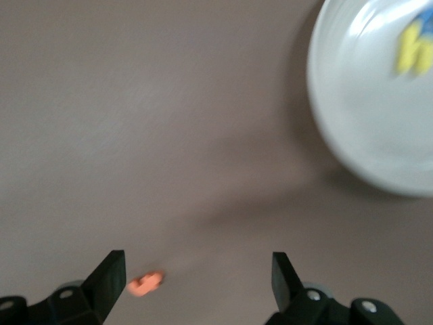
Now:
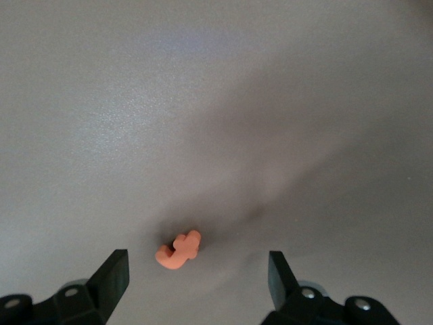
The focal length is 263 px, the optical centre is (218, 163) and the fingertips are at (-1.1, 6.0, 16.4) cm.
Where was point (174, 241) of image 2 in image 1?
[142, 278]
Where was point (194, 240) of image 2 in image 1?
[156, 279]
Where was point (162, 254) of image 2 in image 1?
[132, 286]
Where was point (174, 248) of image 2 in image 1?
[141, 282]
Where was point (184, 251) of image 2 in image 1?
[148, 285]
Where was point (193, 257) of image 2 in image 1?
[155, 289]
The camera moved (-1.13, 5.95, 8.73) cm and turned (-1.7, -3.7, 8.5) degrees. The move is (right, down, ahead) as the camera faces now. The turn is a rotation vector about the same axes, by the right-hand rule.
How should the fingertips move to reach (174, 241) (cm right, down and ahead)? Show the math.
In image 1: (142, 278)
Lens distortion: small
With the camera's turn undone = (142, 278) rotated by (1.7, 3.7, -8.5) degrees = (178, 276)
Parallax in y = 276 - 241 = 35 px
Pixels from centre = 276 - 163 = 113 px
Depth = (focal length * move down - pixels from centre * move ahead) / parallax = (263 * 5.95 - 113 * 8.73) / 35 = (1564.85 - 986.49) / 35 = 578.36 / 35 = 16.5 cm
Right of the camera = (x - centre x) * depth / focal length = (174 - 218) * 16.5 / 263 = -2.8 cm
Down from the camera = (y - centre y) * depth / focal length = (241 - 163) * 16.5 / 263 = 4.9 cm
From the fingertips = (right, down, depth) - fingertips = (-2.8, 4.9, 16.5) - (-1.1, 6.0, 16.4) = (-1.7, -1.1, 0.1) cm
If I closed now, would that point be between the fingertips? maybe
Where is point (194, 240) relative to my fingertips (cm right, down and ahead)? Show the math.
In image 1: (156, 279)
Lens distortion: small
With the camera's turn undone = (156, 279) rotated by (1.7, 3.7, -8.5) degrees = (191, 275)
Parallax in y = 275 - 240 = 35 px
Pixels from centre = 275 - 163 = 112 px
Depth = (focal length * move down - pixels from centre * move ahead) / parallax = (263 * 5.95 - 112 * 8.73) / 35 = (1564.85 - 977.76) / 35 = 587.09 / 35 = 16.8 cm
Right of the camera = (x - centre x) * depth / focal length = (194 - 218) * 16.8 / 263 = -1.5 cm
Down from the camera = (y - centre y) * depth / focal length = (240 - 163) * 16.8 / 263 = 4.9 cm
From the fingertips = (right, down, depth) - fingertips = (-1.5, 4.9, 16.8) - (-1.1, 6.0, 16.4) = (-0.4, -1.1, 0.4) cm
If I closed now, would that point be between the fingertips? maybe
